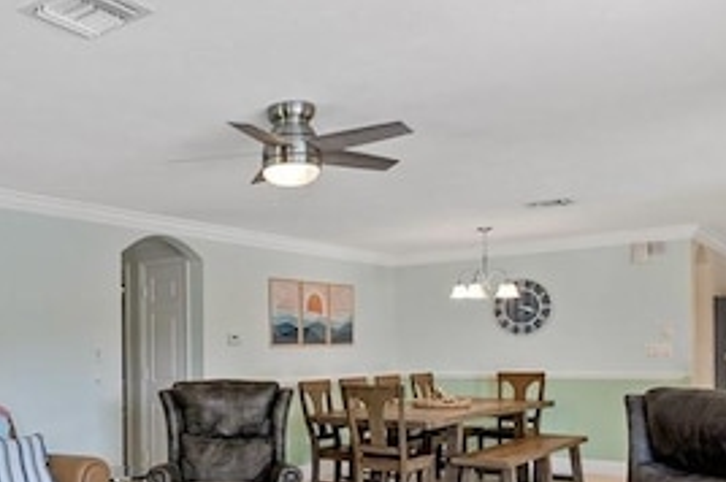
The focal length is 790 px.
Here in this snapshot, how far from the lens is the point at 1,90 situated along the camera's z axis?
116 inches

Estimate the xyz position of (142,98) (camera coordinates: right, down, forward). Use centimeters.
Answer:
(-89, -57, 318)

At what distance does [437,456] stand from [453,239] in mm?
2322

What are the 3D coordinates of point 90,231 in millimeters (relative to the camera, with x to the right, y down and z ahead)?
(-1876, -84, 5267)

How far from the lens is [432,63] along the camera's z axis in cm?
312

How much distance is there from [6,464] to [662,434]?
312cm

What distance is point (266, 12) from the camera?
2.53 meters

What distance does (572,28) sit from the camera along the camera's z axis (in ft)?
9.59

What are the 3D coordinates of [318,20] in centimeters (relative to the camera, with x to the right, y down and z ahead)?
(-16, -67, 263)

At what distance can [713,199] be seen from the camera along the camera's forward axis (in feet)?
21.2

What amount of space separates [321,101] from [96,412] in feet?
9.75

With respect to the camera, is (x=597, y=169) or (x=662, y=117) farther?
(x=597, y=169)

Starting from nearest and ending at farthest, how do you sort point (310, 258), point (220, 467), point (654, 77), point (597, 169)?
point (654, 77), point (220, 467), point (597, 169), point (310, 258)

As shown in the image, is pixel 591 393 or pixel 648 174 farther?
pixel 591 393

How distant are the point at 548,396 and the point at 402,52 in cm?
616

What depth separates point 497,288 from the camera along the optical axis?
829 cm

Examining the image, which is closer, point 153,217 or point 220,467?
point 220,467

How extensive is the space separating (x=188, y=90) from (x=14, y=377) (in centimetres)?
249

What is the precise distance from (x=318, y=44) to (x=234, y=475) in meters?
2.59

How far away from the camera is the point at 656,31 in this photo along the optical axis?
3031 millimetres

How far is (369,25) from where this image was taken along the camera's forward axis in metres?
2.71

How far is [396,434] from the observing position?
586 cm

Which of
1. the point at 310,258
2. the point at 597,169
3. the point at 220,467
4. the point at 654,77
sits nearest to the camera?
the point at 654,77
